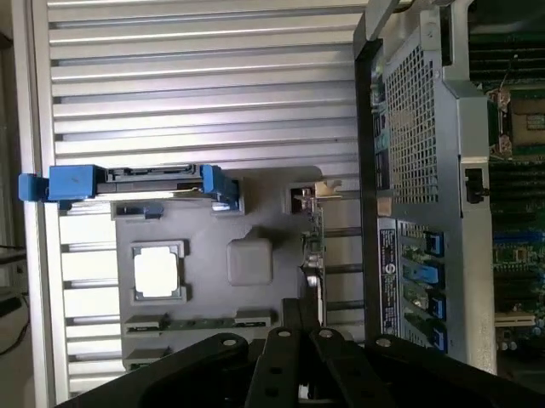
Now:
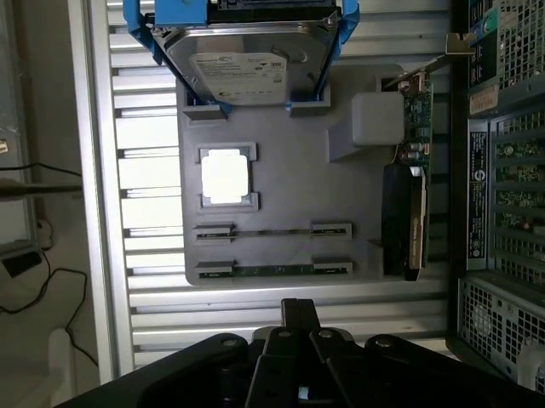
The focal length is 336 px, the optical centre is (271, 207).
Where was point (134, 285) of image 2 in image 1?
[75, 370]
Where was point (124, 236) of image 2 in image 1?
[67, 325]
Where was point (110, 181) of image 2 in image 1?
[54, 273]
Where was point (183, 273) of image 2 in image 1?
[120, 358]
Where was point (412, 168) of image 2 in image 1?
[310, 278]
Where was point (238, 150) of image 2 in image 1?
[167, 248]
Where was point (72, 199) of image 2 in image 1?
hidden
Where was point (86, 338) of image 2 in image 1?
hidden
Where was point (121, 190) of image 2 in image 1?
[64, 282]
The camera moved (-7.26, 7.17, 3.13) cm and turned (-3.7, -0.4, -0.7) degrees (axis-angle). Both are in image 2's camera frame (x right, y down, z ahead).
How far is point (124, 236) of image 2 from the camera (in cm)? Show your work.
Match in image 1: (67, 325)
Lens distortion: small
Without the rotation = (67, 325) rotated by (3.7, 0.4, 0.7) degrees = (73, 298)
Shift in y = 298 − 236 = 62 px
Pixels from centre = 298 − 207 = 91 px
Depth = (focal length × move down − pixels from centre × move ahead) ÷ shift = (336 × 7.17 − 91 × 3.13) ÷ 62 = (2409.12 − 284.83) ÷ 62 = 2124.29 ÷ 62 = 34.3 cm
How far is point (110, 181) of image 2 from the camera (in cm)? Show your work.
Match in image 1: (54, 273)
Lens distortion: small
Without the rotation = (54, 273) rotated by (3.7, 0.4, 0.7) degrees = (59, 248)
Shift in y = 248 − 181 = 67 px
Pixels from centre = 248 − 207 = 41 px
Depth = (focal length × move down − pixels from centre × move ahead) ÷ shift = (336 × 7.17 − 41 × 3.13) ÷ 67 = (2409.12 − 128.33) ÷ 67 = 2280.79 ÷ 67 = 34.0 cm
